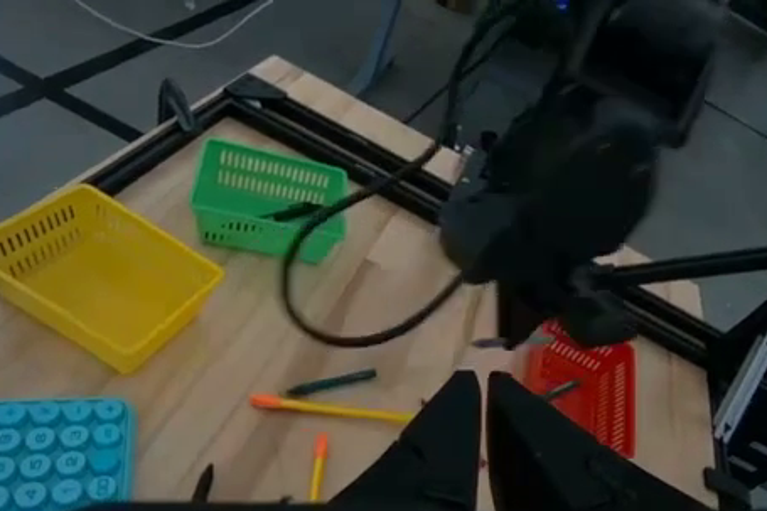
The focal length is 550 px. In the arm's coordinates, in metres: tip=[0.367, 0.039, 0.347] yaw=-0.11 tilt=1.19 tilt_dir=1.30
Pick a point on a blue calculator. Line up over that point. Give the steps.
Blue calculator: pixel (5, 462)
Going straight down, the gripper lands: below the picture
Offset right in the picture ≈ -0.186 m
Offset up in the picture ≈ 0.116 m
Picture right, in the arm's axes = (cos(yaw), sin(yaw)) = (cos(-0.11), sin(-0.11)) = (0.994, -0.110)
Picture up, in the arm's axes = (-sin(yaw), cos(yaw)) = (0.110, 0.994)
Move = offset right · picture right + offset up · picture up = -0.186 · (0.994, -0.110) + 0.116 · (0.110, 0.994) = (-0.172, 0.136) m
Target = tip + move = (0.367, 0.039) + (-0.172, 0.136) = (0.195, 0.175) m
Distance to move = √((-0.172)² + 0.136²) = 0.219 m
Lined up already (within 0.02 m)? 0.219 ≥ 0.02, so no
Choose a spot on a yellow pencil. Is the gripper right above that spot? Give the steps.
Yellow pencil: pixel (263, 402)
Going straight down, the gripper lands: below the picture
Offset right in the picture ≈ -0.041 m
Offset up in the picture ≈ 0.215 m
Picture right, in the arm's axes = (cos(yaw), sin(yaw)) = (cos(-0.11), sin(-0.11)) = (0.994, -0.110)
Picture up, in the arm's axes = (-sin(yaw), cos(yaw)) = (0.110, 0.994)
Move = offset right · picture right + offset up · picture up = -0.041 · (0.994, -0.110) + 0.215 · (0.110, 0.994) = (-0.017, 0.218) m
Target = tip + move = (0.367, 0.039) + (-0.017, 0.218) = (0.350, 0.257) m
Distance to move = √((-0.017)² + 0.218²) = 0.219 m
Lined up (within 0.02 m)? 0.219 ≥ 0.02, so no
